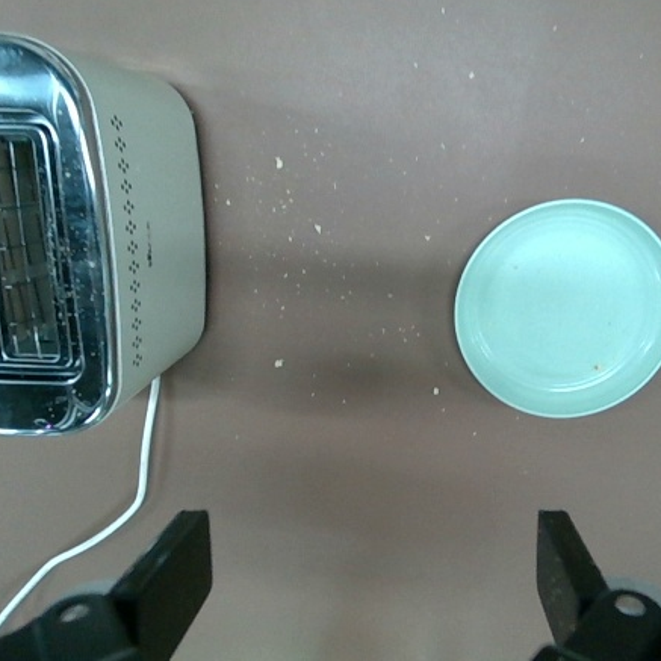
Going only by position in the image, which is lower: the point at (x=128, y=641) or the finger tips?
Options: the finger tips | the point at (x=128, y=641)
the point at (x=128, y=641)
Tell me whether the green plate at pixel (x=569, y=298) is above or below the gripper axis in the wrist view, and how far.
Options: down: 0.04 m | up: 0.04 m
up: 0.04 m
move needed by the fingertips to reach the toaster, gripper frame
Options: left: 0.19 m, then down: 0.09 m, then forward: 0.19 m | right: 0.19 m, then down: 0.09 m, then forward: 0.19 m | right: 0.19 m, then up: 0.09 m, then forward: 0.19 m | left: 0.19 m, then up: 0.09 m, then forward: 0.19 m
left: 0.19 m, then up: 0.09 m, then forward: 0.19 m
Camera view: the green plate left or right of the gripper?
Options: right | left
right
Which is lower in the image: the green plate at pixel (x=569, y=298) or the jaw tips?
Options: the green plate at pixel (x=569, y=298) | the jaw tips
the jaw tips
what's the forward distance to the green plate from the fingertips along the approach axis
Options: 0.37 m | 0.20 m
0.37 m
